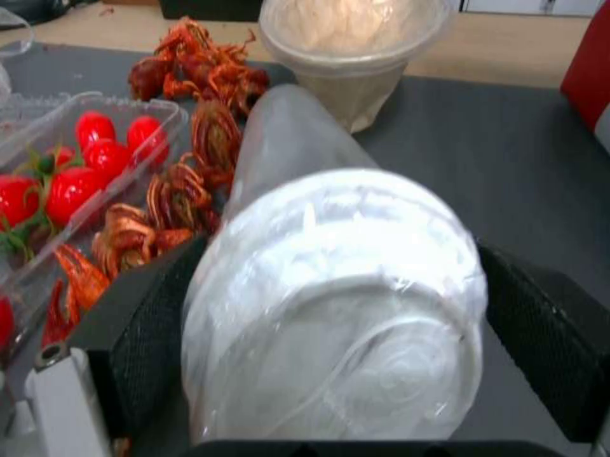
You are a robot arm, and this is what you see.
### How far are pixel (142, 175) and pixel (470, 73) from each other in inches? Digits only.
12.9

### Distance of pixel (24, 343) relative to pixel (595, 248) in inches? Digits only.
12.0

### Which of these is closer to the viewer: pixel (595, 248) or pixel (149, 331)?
pixel (149, 331)

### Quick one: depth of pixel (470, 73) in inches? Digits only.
13.0

